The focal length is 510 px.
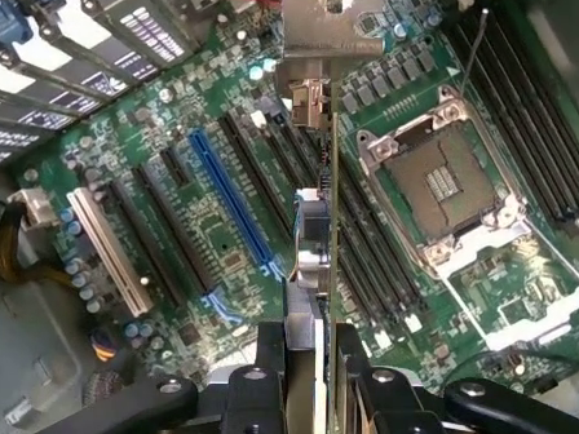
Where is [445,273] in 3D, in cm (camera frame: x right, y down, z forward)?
(9.0, 3.2, 29.9)

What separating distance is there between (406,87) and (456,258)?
106 mm

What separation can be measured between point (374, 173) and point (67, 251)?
19.7 cm

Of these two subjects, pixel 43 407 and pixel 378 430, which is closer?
pixel 378 430

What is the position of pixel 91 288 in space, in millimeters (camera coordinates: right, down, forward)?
(-123, 45, 312)

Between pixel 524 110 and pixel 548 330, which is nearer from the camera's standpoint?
pixel 548 330

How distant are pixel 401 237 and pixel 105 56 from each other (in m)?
0.194

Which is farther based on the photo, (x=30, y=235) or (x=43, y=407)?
(x=30, y=235)

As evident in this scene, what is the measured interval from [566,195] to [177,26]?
242mm

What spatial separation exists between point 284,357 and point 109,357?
188mm

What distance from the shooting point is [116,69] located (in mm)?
264

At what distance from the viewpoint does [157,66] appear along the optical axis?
0.290 metres

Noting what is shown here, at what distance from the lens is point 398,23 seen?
0.988ft

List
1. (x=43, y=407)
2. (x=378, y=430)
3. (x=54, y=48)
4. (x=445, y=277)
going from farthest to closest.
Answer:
(x=445, y=277) > (x=43, y=407) > (x=54, y=48) > (x=378, y=430)

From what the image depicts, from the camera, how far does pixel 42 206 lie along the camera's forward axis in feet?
0.980

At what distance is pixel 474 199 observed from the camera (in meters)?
0.308

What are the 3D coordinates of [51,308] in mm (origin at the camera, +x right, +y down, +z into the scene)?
(-141, 54, 296)

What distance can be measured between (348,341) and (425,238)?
18.6 centimetres

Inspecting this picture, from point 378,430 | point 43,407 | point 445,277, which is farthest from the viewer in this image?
point 445,277

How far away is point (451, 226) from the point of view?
1.013 ft

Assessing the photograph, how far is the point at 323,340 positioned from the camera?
0.460 feet

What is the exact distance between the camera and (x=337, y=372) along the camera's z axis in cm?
13.3

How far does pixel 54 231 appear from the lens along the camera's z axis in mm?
316
